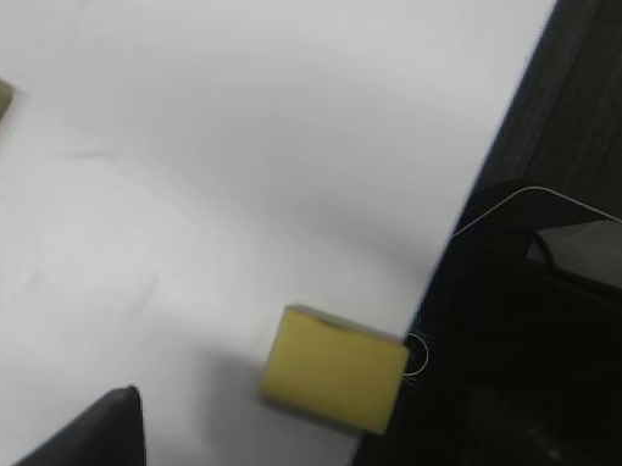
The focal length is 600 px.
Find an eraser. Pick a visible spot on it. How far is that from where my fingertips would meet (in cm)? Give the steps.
Where the fingertips would meet: pixel (300, 429), depth ≈ 12.0 cm
Eraser: pixel (336, 370), depth ≈ 14.1 cm
Forward = object depth - fingertip depth = 14.1 - 12.0 = 2.1 cm
Right of the fingertips ≈ 0.9 cm
Down from the fingertips ≈ -0.8 cm
Total distance = √(forward² + right² + down²) = √(2.1² + 0.9² + (-0.8)²) = 2.4 cm
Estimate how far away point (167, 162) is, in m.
0.153
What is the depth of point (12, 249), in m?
0.153
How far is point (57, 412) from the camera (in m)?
0.153
